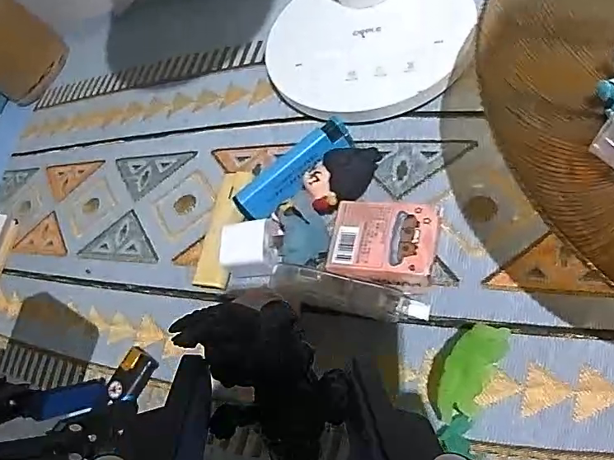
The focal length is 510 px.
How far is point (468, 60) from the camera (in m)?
0.295
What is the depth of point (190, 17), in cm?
45.9
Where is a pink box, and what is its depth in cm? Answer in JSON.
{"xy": [381, 241], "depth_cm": 26.0}
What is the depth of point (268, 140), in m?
0.350
